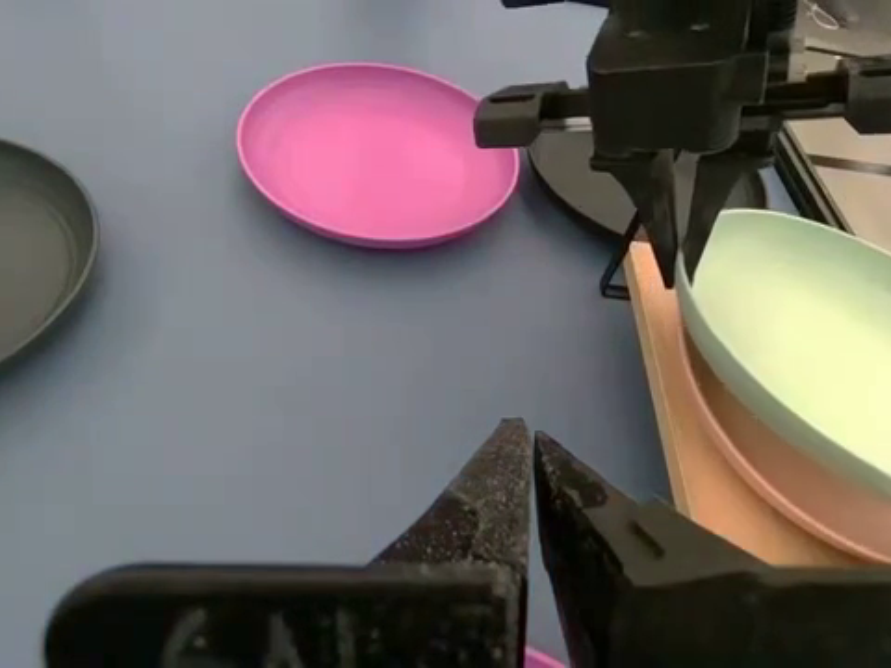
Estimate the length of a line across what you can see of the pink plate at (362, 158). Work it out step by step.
True size ≈ 19.2 cm
Edges: (240, 155), (516, 155)
Size in the image = 516 - 240 = 276 px
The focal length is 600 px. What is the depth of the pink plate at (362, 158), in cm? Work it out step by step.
Distance from the camera = focal length · true size / size in the image = 600 · 19.2 / 276 = 41.7 cm
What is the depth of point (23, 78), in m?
0.411
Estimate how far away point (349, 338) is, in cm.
34.4
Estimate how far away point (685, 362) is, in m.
0.295
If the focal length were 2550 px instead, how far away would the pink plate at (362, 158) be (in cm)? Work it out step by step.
Distance from the camera = focal length · true size / size in the image = 2550 · 19.2 / 276 = 177.4 cm
